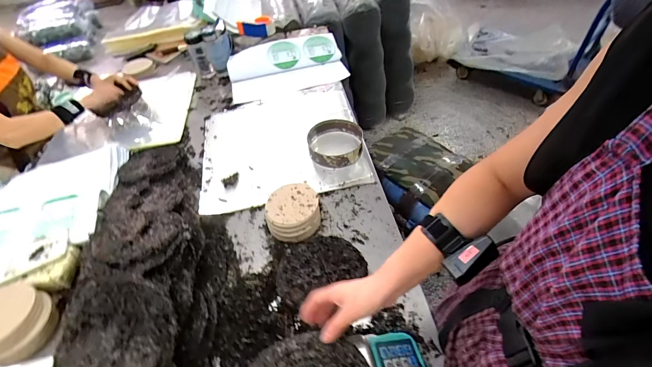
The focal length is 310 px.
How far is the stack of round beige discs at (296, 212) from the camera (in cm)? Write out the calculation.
Edge pixels: (292, 183), (292, 242)
True span ≈ 15.8 cm
Apparent span = 242 − 183 = 59 px
Distance = focal length × true span ÷ apparent span = 310 × 15.8 ÷ 59 = 83.0 cm
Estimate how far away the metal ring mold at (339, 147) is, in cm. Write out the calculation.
Edge pixels: (307, 144), (364, 145)
True span ≈ 18.1 cm
Apparent span = √((364 − 307)² + (145 − 144)²) = 57 px
Distance = focal length × true span ÷ apparent span = 310 × 18.1 ÷ 57 = 98.4 cm
